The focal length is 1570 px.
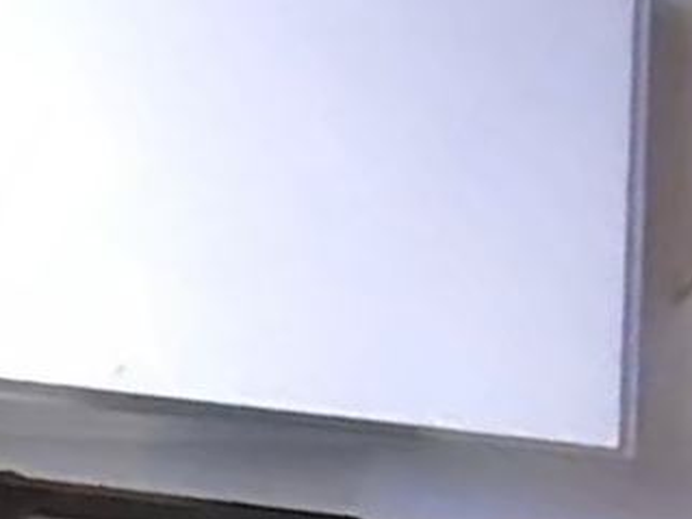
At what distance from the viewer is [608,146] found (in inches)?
26.41

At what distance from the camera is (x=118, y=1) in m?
0.695

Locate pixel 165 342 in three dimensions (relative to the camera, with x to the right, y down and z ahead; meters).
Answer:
(-0.069, 0.032, 0.605)

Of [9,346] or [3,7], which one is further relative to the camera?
[3,7]

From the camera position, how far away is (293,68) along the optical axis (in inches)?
26.93

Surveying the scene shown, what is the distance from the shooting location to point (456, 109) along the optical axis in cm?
68.2

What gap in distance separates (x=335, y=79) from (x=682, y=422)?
0.207 meters

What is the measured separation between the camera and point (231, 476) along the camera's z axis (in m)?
0.660

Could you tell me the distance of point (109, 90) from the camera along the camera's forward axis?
0.680m

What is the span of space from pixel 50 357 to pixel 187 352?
0.171ft

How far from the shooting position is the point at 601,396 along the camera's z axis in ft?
1.968

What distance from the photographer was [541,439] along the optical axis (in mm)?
593

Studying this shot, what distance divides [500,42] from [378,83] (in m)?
0.056

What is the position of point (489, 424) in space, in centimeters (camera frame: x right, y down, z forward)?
(5.4, 6.2, 60.1)

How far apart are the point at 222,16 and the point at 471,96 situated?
116 mm

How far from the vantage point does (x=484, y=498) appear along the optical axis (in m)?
0.648

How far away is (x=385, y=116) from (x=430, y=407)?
14.3 centimetres

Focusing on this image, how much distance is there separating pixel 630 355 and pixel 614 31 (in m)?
0.153

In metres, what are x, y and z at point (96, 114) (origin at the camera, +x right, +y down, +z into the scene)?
(-0.108, -0.063, 0.675)
